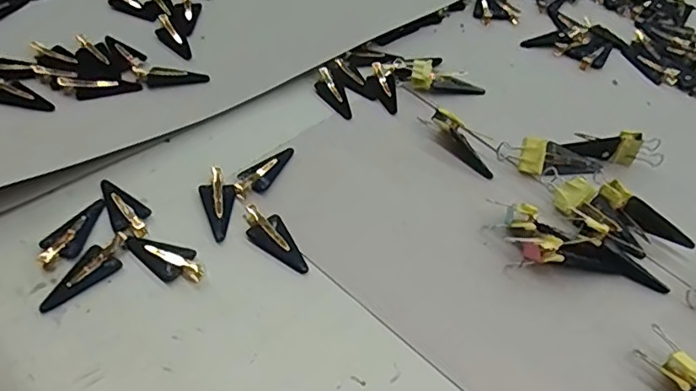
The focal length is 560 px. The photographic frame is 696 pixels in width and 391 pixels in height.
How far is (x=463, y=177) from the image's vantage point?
1.427 ft

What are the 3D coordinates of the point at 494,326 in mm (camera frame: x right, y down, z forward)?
(90, 81, 344)

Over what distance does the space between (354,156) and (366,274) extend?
4.43 inches

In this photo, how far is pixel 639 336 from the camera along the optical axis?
0.338 metres

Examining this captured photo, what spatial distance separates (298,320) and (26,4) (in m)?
0.440

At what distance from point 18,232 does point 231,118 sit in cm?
17.5

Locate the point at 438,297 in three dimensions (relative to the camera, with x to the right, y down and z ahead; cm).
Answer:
(5.9, 6.6, 36.1)

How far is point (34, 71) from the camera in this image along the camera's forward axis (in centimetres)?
46.6

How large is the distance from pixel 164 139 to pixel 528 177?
285 millimetres

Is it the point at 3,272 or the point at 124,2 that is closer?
the point at 3,272

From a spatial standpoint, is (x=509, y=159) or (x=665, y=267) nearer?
(x=665, y=267)

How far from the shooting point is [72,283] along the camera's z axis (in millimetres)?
340

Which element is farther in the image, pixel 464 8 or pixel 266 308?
pixel 464 8

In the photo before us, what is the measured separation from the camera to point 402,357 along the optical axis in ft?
1.070

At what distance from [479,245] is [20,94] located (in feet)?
1.230

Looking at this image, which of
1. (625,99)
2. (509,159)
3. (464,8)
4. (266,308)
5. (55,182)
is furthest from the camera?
(464,8)

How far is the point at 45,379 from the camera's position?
30.1cm

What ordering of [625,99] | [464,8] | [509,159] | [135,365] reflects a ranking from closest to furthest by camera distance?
[135,365] → [509,159] → [625,99] → [464,8]

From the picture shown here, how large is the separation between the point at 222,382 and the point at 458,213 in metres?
0.202

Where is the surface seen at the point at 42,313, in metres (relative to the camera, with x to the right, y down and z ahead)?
(-0.180, 0.070, 0.329)

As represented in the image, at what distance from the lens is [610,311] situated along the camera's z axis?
1.146ft

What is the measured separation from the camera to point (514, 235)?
15.19 inches

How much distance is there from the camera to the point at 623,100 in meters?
0.515
